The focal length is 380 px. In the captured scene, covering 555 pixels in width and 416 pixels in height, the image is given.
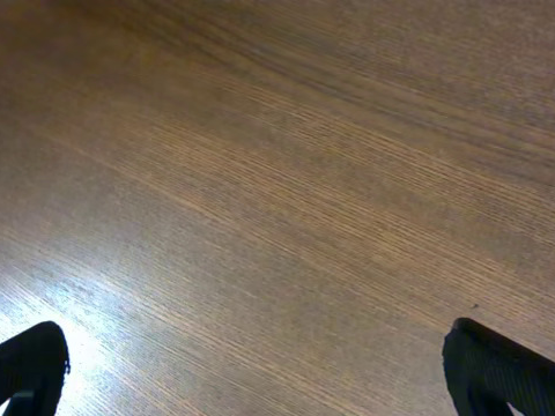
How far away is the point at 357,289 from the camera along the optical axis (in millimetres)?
233

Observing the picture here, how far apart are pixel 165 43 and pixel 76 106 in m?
0.085

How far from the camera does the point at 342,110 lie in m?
0.248

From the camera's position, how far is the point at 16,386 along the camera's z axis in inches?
2.87

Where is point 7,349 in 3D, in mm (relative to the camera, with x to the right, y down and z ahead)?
(-54, 28, 73)

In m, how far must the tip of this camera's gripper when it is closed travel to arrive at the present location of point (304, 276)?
0.146

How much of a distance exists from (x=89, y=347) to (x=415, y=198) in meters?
0.242

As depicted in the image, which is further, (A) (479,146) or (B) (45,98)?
(B) (45,98)

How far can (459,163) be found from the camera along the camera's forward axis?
0.762 feet

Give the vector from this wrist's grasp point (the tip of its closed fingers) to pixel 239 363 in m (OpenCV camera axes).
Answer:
(-0.020, 0.066, 0.145)

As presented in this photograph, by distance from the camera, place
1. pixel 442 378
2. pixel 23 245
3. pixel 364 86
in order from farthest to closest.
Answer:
pixel 23 245, pixel 364 86, pixel 442 378

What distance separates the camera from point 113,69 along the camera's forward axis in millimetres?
281

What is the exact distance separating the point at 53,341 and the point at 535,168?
25.4cm

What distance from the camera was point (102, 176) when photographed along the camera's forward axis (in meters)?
0.272

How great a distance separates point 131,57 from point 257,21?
0.325ft

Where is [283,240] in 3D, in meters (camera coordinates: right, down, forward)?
(0.004, 0.021, 0.244)

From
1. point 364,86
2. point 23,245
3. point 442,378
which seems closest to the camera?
point 442,378

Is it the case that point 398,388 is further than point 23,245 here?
No

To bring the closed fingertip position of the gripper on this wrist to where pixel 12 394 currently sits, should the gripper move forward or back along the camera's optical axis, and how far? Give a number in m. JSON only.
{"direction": "back", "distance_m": 0.023}

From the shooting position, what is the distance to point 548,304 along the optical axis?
216 mm

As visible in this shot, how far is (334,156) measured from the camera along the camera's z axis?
9.66 inches

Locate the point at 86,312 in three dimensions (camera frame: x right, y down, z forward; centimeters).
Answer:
(-13.7, 7.5, 26.1)

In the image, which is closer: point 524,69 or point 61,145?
point 524,69

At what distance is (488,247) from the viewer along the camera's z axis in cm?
22.4

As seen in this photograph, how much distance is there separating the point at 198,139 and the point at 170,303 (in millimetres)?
115

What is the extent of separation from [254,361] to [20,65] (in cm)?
29.6

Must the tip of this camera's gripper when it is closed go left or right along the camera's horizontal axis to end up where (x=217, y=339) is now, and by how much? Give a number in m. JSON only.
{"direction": "left", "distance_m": 0.035}
